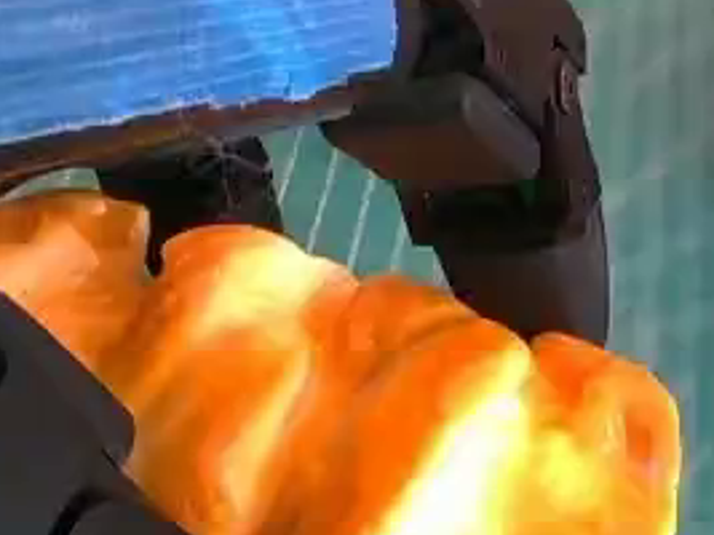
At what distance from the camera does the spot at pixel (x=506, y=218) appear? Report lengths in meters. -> Roughly 0.132 m from the viewpoint.
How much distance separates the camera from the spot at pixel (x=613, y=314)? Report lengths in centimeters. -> Roughly 23.5 cm.
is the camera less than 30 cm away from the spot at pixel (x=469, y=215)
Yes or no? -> yes
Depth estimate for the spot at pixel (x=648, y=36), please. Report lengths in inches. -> 11.2 in, roughly.
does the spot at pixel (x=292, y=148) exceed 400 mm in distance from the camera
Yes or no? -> no
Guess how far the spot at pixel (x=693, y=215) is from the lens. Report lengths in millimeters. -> 252 mm or so.
